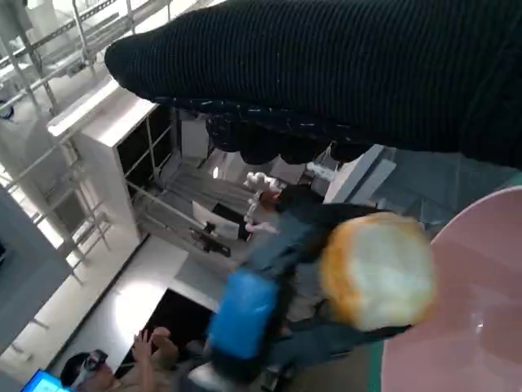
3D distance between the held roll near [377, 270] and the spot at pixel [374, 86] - 8 cm
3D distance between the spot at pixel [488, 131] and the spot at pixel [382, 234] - 7 cm
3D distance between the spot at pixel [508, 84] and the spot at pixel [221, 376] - 15 cm
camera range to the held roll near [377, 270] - 13 cm
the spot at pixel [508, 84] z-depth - 6 cm
